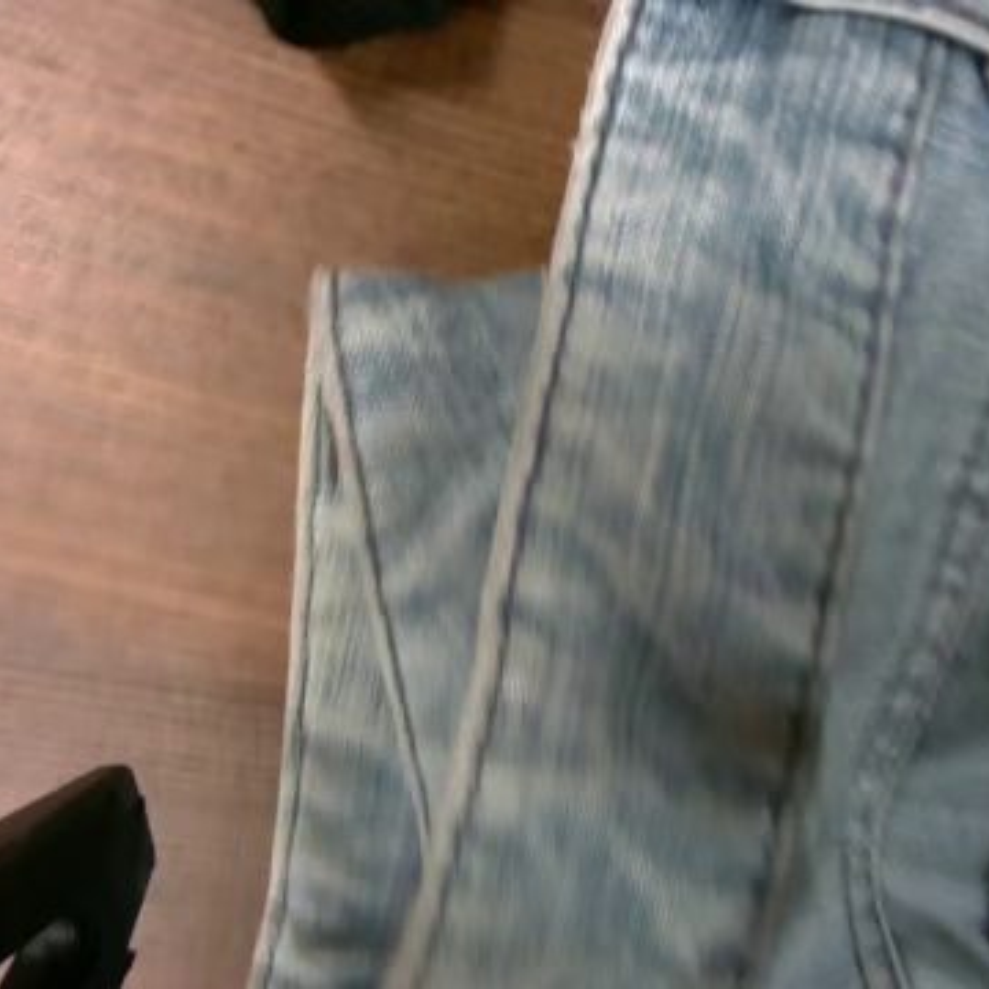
(1) how much further forward from the gripper tips to the jeans at (918, 484)
I need it in inches.
Solution: 2.2
(2) Left or right of the gripper: the jeans at (918, 484)?
Solution: right
(3) Work out whether, in its camera frame, the gripper shifts up or down to point straight at the jeans at (918, 484).
Solution: up
